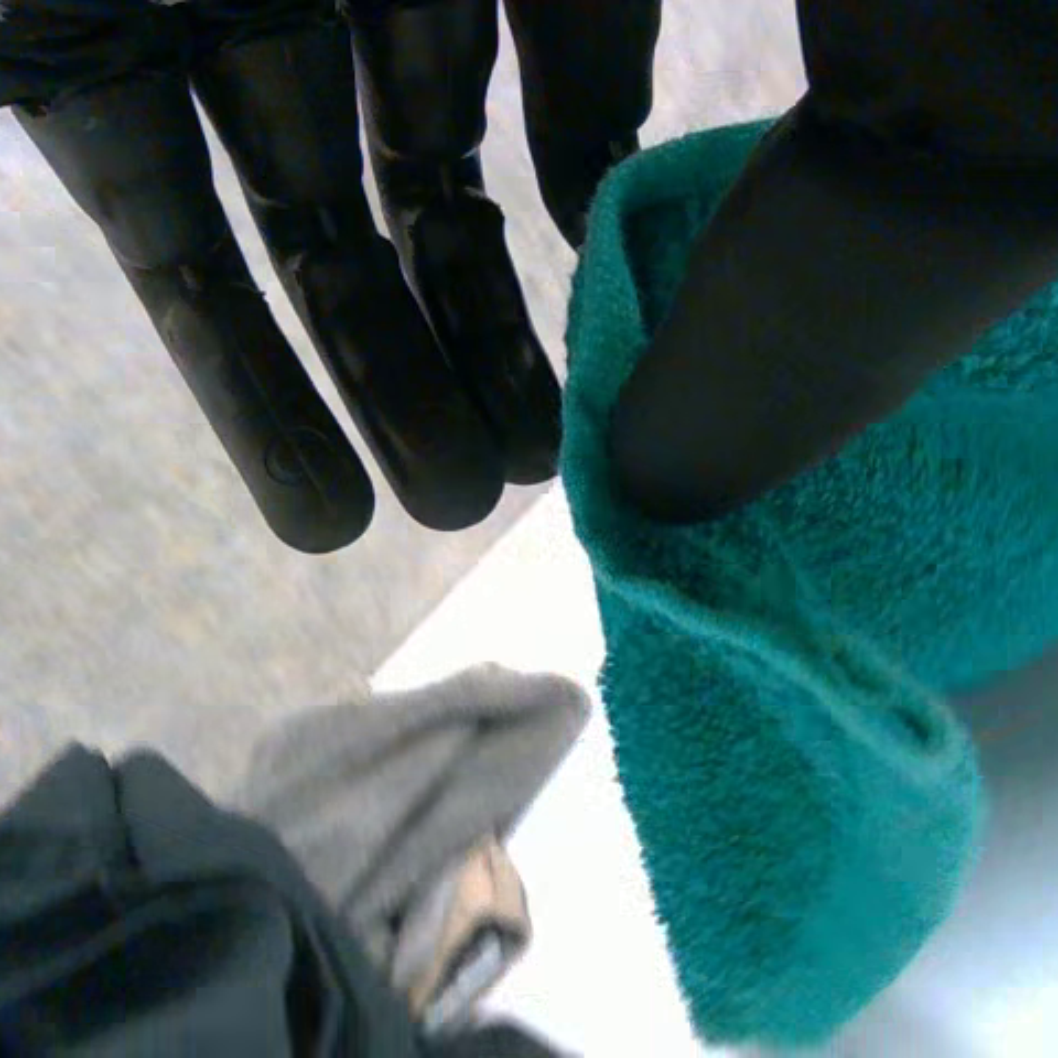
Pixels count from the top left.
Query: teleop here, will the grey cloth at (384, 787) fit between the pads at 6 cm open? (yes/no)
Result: No.
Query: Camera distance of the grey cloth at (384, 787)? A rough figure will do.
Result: The depth is 43 cm.
